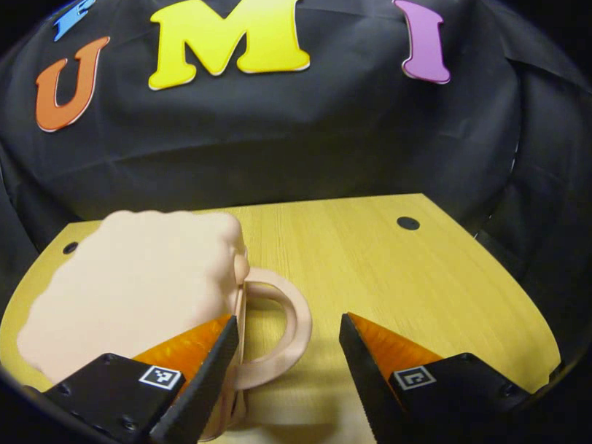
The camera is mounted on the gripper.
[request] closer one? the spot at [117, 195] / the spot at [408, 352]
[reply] The spot at [408, 352]
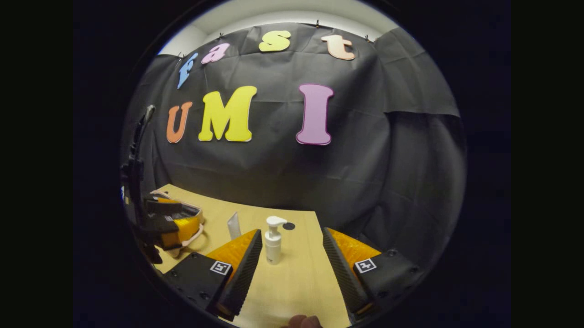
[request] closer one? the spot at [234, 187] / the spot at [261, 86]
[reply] The spot at [261, 86]
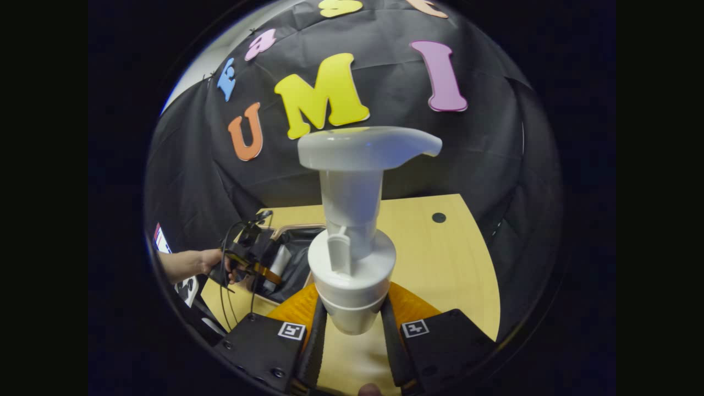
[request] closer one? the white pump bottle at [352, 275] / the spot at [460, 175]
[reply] The white pump bottle at [352, 275]
